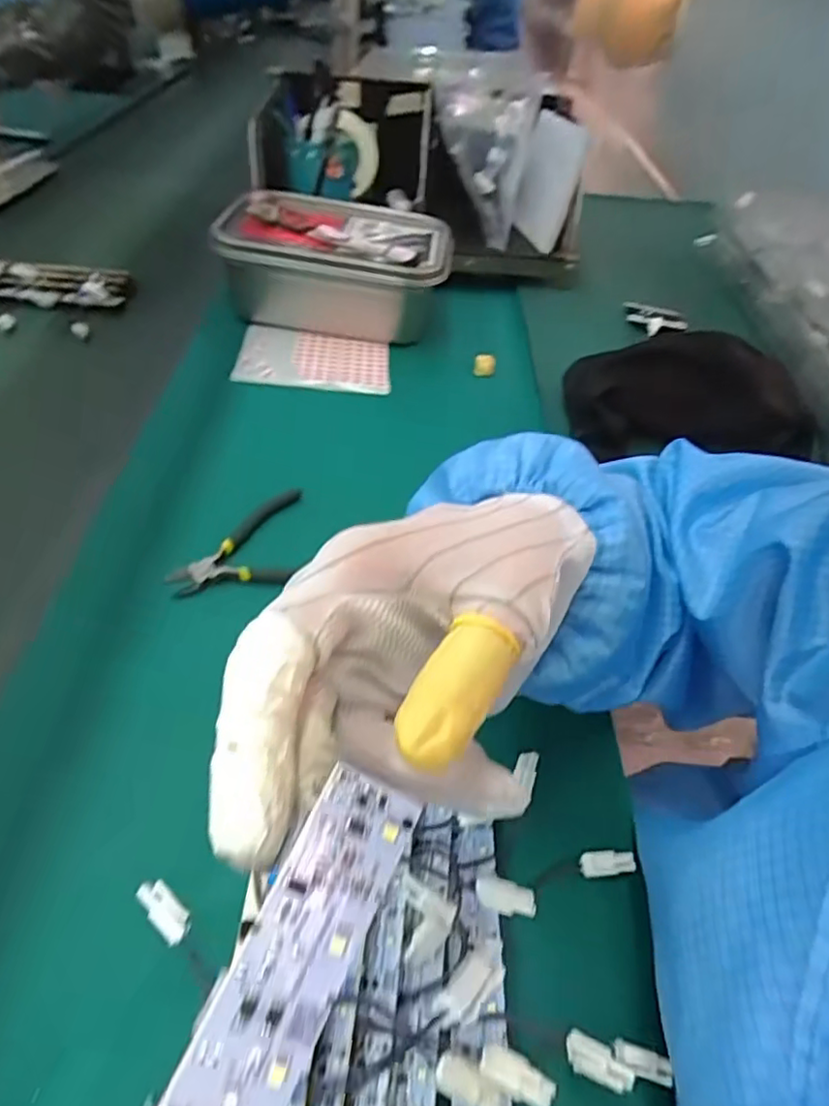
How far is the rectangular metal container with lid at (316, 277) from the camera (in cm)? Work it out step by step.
Endpoints: (209, 236), (450, 274)
Real span ≈ 27.0 cm
Span in pixels = √((450 - 209)² + (274 - 236)²) = 244 px
Focal length ≈ 610 px
Distance from the camera = focal length × real span / span in pixels = 610 × 27.0 / 244 = 67.5 cm
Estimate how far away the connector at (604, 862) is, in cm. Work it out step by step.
Endpoints: (579, 866), (636, 862)
Real span ≈ 3.0 cm
Span in pixels = √((636 - 579)² + (866 - 862)²) = 57 px
Distance from the camera = focal length × real span / span in pixels = 610 × 3.0 / 57 = 32.1 cm
